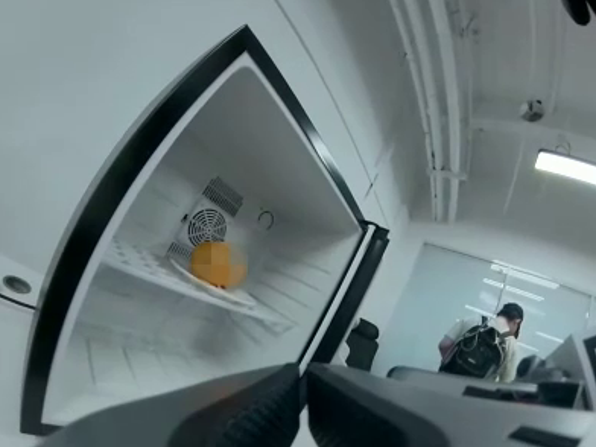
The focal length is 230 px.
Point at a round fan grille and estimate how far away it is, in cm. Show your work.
Pixel: (207, 227)
Endpoints: (187, 227), (225, 227)
Span in pixels = 225 − 187 = 38 px
Physical span ≈ 7.3 cm
Depth = focal length × physical span ÷ span in pixels = 230 × 7.3 ÷ 38 = 44.2 cm
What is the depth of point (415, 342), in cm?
268.5
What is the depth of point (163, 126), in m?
0.155
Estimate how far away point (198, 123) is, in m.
0.319
